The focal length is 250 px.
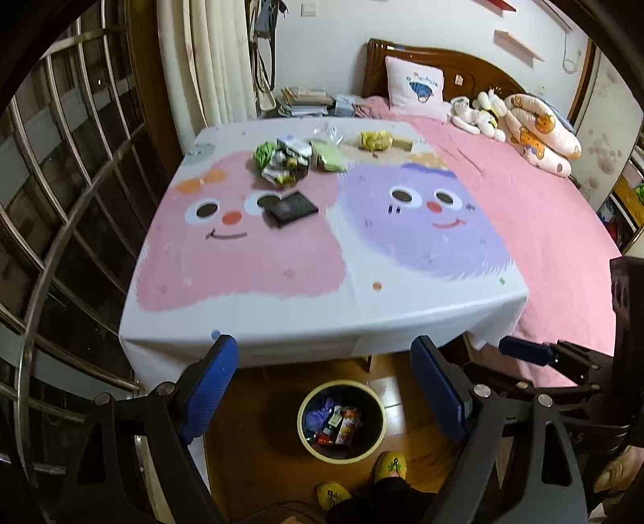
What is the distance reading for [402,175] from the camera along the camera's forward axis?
47.8 centimetres

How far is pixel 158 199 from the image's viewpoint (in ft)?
2.319

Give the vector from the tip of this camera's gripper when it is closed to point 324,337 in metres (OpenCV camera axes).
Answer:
(0.004, 0.044, 0.160)

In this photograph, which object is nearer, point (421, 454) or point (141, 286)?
point (141, 286)

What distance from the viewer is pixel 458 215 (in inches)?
16.52

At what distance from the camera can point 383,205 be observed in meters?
0.417

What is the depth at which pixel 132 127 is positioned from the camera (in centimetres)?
48.8

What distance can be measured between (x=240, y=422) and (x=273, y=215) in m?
0.761

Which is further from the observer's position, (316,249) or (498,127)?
(498,127)

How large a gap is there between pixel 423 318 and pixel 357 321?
91 mm

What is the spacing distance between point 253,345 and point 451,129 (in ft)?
4.644

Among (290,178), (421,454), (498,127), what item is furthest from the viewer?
(498,127)

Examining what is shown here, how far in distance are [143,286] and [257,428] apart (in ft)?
2.263

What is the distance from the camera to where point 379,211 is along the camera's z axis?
0.407 m

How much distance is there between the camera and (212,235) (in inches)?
14.20

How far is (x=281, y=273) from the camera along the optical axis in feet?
1.073

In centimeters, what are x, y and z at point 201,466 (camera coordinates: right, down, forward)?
(-39.5, 63.4, 55.4)

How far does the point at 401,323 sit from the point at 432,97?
1366 mm

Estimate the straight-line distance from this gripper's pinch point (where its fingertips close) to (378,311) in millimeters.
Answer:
187

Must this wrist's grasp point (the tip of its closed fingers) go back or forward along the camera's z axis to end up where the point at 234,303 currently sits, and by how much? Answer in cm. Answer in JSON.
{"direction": "forward", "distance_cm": 16.8}

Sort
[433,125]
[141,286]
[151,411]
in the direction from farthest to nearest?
1. [433,125]
2. [141,286]
3. [151,411]

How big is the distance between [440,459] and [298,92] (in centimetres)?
178.9

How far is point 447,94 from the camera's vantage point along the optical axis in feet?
3.818

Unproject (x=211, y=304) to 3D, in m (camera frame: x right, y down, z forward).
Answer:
(-0.142, 0.042, 0.295)

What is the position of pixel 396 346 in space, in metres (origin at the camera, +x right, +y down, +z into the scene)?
(0.115, 0.114, 0.359)

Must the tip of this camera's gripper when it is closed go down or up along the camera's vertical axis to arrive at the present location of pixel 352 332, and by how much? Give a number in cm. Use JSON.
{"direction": "down", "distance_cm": 3.8}

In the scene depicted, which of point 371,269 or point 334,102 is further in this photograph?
point 334,102
